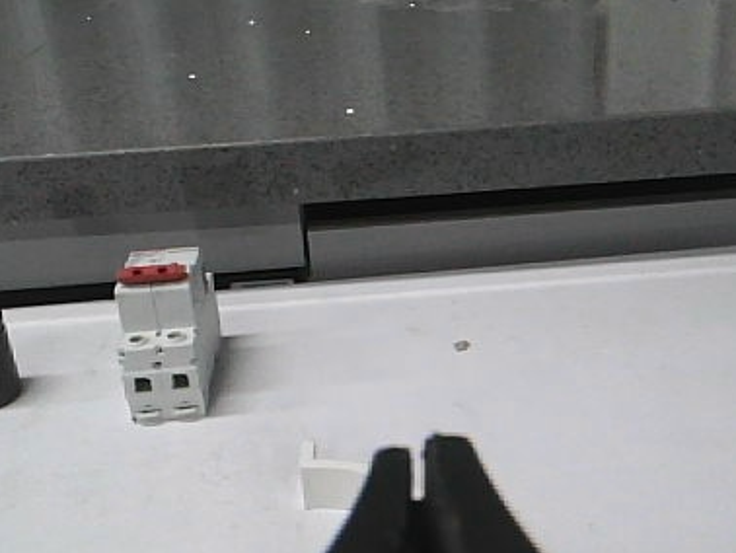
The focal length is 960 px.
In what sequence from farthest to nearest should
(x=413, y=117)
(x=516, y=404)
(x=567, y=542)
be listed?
(x=413, y=117)
(x=516, y=404)
(x=567, y=542)

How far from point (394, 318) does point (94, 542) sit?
0.688ft

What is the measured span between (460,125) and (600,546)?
0.263m

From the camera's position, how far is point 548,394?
1.539 ft

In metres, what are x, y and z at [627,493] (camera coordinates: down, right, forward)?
(0.091, 0.109, 0.401)

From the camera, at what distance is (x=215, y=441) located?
45.8 centimetres

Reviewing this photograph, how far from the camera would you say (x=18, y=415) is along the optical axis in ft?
1.603

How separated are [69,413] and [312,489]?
0.148 metres

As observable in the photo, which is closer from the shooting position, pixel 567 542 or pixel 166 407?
pixel 567 542

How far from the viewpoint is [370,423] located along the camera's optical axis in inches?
18.09

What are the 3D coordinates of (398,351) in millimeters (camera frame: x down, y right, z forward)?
(40, 16, 517)

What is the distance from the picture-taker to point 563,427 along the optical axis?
1.462ft

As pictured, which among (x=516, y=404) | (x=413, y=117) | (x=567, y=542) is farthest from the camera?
(x=413, y=117)

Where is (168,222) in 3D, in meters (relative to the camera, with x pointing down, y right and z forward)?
(-0.032, -0.118, 0.573)

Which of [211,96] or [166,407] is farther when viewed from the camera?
[211,96]

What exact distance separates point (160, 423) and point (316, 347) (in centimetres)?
9.5

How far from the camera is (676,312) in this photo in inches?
20.89

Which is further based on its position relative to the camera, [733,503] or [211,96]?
[211,96]

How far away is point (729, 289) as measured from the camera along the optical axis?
551 mm

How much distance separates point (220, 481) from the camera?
43.0cm

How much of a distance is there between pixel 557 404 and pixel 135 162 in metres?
0.271

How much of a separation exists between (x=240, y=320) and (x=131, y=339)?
10.7 centimetres

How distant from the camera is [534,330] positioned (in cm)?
52.5
